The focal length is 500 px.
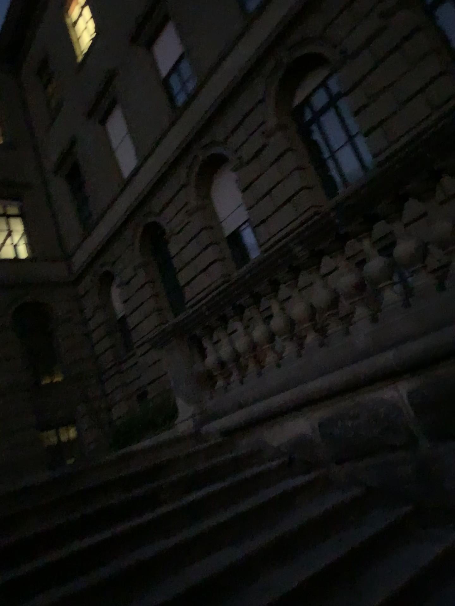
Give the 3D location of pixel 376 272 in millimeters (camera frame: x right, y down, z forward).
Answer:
(1046, -170, 3496)

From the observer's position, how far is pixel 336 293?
3.81 meters

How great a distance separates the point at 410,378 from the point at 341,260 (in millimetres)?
1016

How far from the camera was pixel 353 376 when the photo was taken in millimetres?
3393

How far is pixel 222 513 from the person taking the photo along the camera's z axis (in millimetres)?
3148

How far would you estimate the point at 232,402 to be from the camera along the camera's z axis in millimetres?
4656

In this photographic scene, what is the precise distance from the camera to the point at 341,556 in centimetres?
272

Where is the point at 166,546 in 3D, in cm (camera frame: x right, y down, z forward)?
(-34, 141, 284)

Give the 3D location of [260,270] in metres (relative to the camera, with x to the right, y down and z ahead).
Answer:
(0.29, -0.23, 4.25)

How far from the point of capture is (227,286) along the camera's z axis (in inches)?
181

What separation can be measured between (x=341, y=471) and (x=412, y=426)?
667 millimetres

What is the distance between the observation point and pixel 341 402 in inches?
141

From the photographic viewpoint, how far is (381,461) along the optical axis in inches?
130

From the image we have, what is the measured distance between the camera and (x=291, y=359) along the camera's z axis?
164 inches
